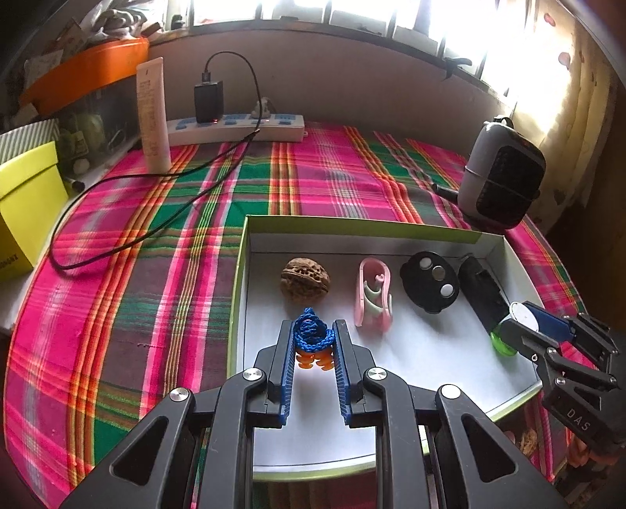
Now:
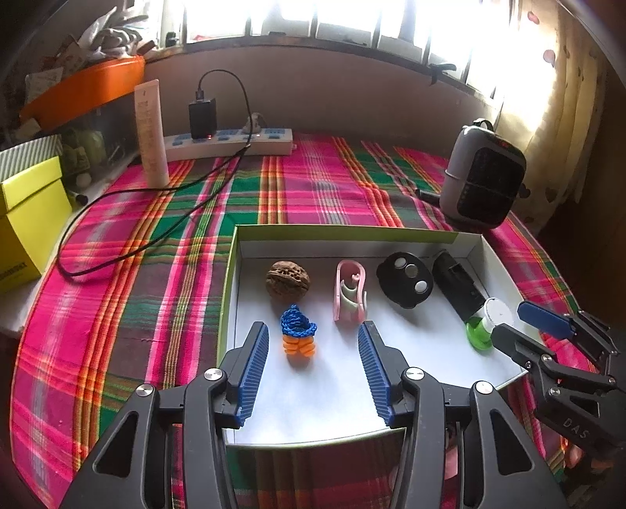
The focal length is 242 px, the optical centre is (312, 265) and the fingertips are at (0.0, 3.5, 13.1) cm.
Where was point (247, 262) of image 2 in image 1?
[257, 257]
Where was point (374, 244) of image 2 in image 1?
[395, 241]
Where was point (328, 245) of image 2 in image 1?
[347, 240]
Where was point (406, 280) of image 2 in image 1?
[431, 283]
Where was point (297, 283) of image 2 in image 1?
[316, 284]
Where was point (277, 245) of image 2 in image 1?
[291, 239]
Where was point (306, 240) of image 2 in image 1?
[324, 234]
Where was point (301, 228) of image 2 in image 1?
[318, 221]
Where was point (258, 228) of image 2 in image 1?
[271, 219]
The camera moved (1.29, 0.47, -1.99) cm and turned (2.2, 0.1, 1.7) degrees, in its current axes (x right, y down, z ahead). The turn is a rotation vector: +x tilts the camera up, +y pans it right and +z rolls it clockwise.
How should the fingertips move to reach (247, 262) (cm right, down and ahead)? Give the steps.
Match in image 1: (257, 257)
Lens distortion: small
With the camera's turn undone = (257, 257) rotated by (-2.2, -0.1, -1.7) degrees = (257, 268)
Parallax in x = 257 − 247 = 10 px
Pixels from centre = 257 − 312 = -55 px
Depth = (focal length × move right − pixels from centre × move ahead) / parallax = (242 × 1.29 − (-55) × (-1.99)) / 10 = (312.18 − 109.45) / 10 = 202.73 / 10 = 20.3 cm
Right of the camera ≈ -5.6 cm
Down from the camera ≈ -0.3 cm
Offset = (right, down, depth) − fingertips = (-5.6, -0.3, 20.3) − (0.0, 3.5, 13.1) = (-5.6, -3.8, 7.2) cm
Between the fingers? no
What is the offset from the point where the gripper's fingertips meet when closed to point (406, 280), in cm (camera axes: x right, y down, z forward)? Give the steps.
Match in image 1: (431, 283)
Lens distortion: too large to triangulate
Estimated depth ≈ 17.6 cm
Right of the camera ≈ 7.2 cm
Down from the camera ≈ 1.2 cm
Offset = (right, down, depth) − fingertips = (7.2, 1.2, 17.6) − (0.0, 3.5, 13.1) = (7.2, -2.3, 4.5) cm
Between the fingers? no
